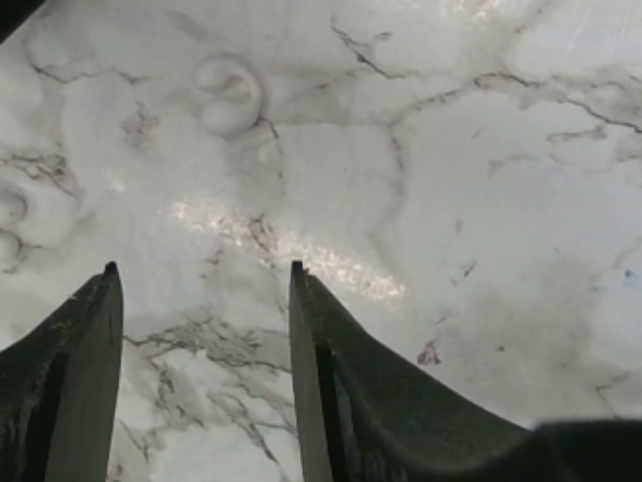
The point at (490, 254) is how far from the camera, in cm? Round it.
roughly 24 centimetres
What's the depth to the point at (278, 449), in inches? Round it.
roughly 11 inches
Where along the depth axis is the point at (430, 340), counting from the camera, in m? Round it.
roughly 0.25 metres
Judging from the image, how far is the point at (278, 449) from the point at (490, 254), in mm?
roughly 103 millimetres
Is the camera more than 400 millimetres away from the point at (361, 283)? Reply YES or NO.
NO
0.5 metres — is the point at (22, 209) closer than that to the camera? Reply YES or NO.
YES
